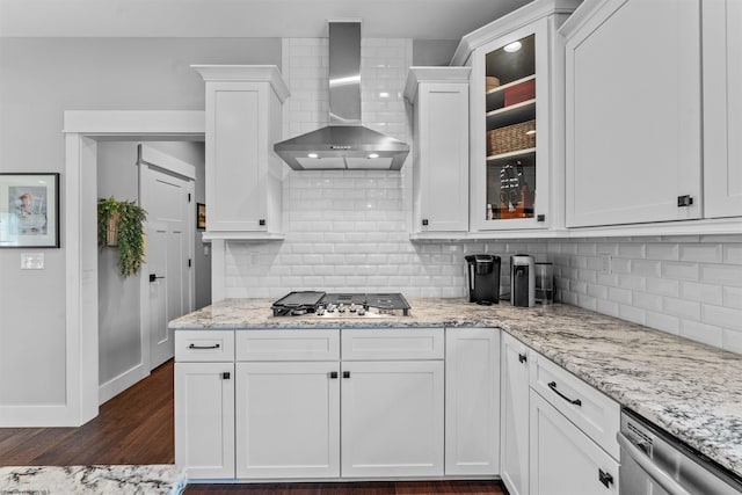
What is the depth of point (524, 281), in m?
2.395
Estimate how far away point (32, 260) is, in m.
2.812
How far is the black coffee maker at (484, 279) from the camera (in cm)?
248.2
